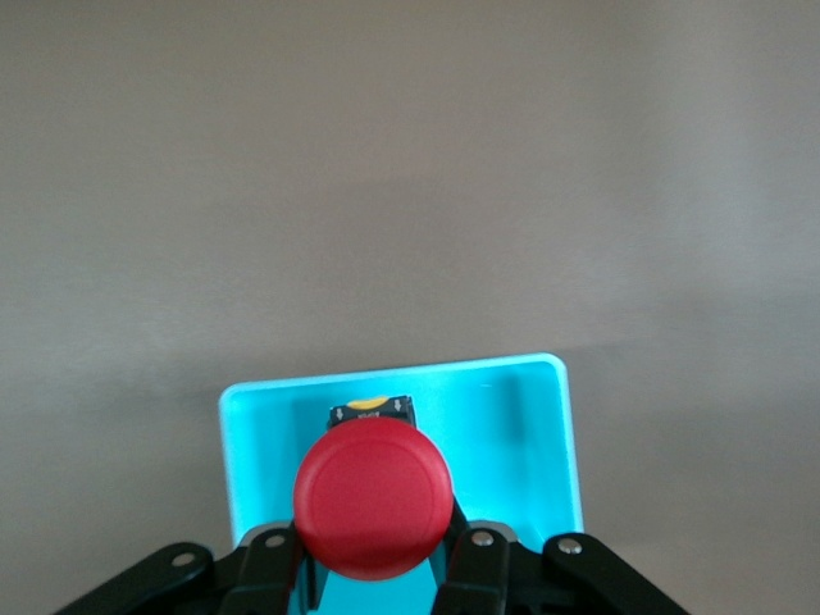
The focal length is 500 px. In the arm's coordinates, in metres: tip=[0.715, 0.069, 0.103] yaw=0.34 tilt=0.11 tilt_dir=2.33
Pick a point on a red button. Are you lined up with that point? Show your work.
Red button: pixel (373, 500)
Where the gripper would land: (382, 500)
Gap right in the image ≈ 0.003 m
Gap up in the image ≈ 0.018 m
Image right, in the arm's axes = (cos(yaw), sin(yaw)) = (cos(0.34), sin(0.34)) = (0.943, 0.333)
Image up, in the arm's axes = (-sin(yaw), cos(yaw)) = (-0.333, 0.943)
Move = gap right × image right + gap up × image up = 0.003 × (0.943, 0.333) + 0.018 × (-0.333, 0.943) = (-0.003, 0.018) m
Target = tip + move = (0.715, 0.069) + (-0.003, 0.018) = (0.712, 0.087) m
Length of the move = √((-0.003)² + 0.018²) = 0.018 m
Lined up (within 0.02 m)? 0.018 < 0.02, so yes
